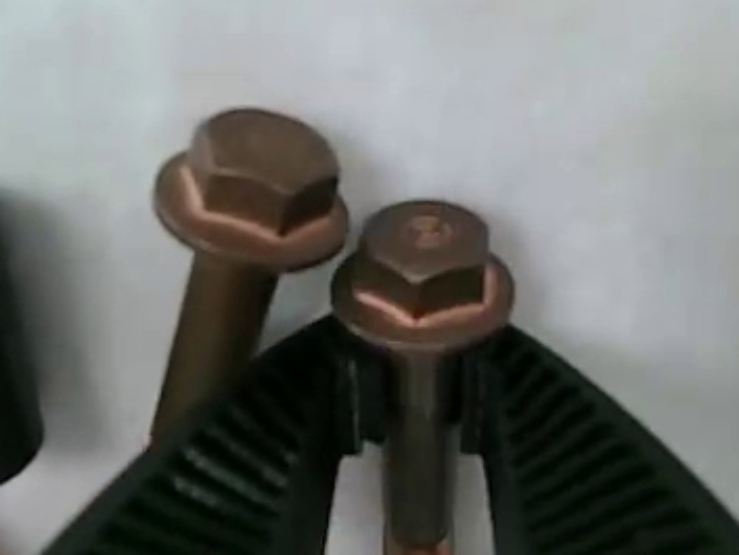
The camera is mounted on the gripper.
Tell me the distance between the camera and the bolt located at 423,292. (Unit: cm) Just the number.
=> 11.4
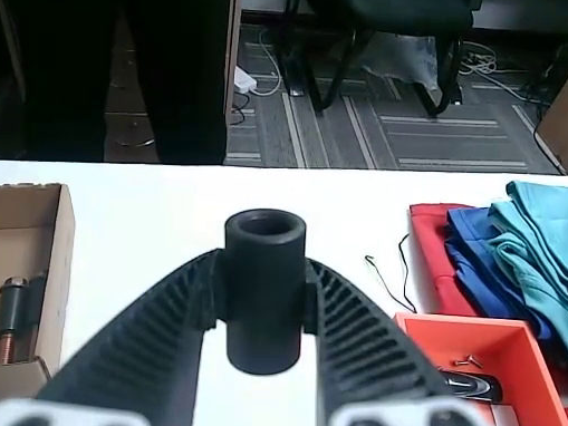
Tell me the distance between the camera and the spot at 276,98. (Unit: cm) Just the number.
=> 192.9
